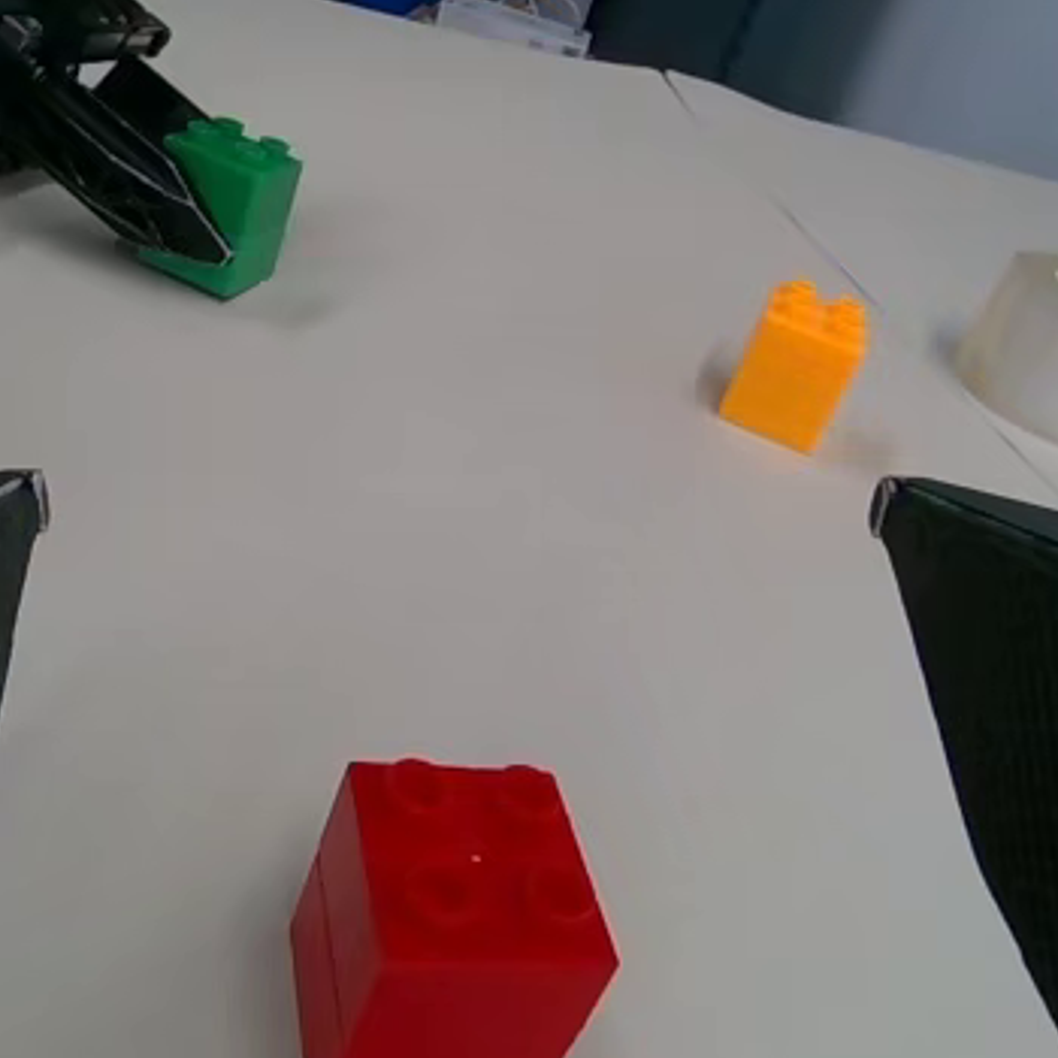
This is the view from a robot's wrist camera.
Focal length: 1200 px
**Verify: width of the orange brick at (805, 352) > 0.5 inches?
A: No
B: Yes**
B

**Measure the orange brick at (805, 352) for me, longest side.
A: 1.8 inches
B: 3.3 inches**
A

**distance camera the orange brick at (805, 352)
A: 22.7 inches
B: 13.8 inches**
B

